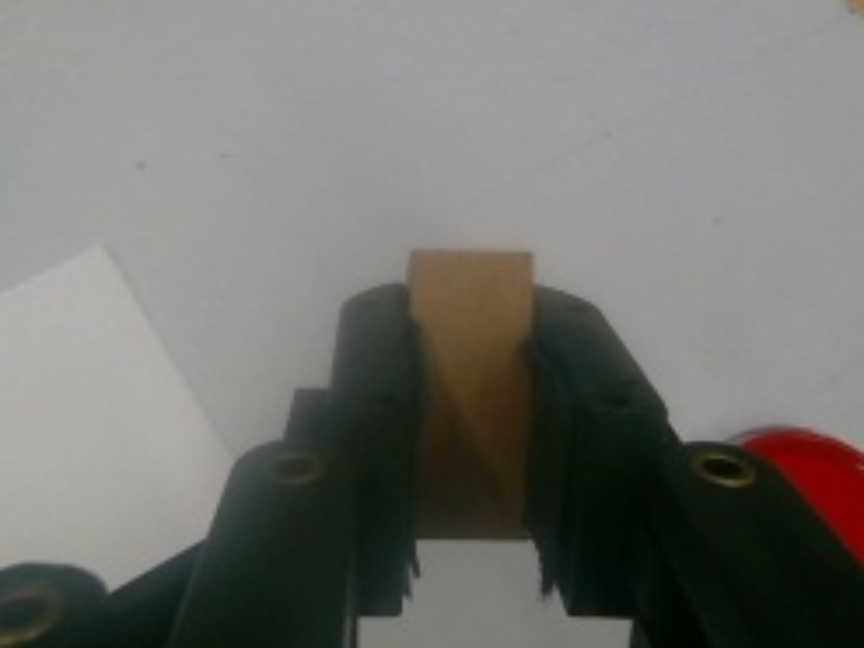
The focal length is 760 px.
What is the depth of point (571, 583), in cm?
8.1
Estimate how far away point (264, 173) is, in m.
0.266
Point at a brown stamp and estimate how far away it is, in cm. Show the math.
Location: (470, 383)
Opposite edges: (470, 250), (470, 537)
Apparent size = 537 - 250 = 287 px
Real size: about 3.6 cm
Depth = focal length * real size / apparent size = 760 * 3.6 / 287 = 9.5 cm
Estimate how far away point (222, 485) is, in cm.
21.6
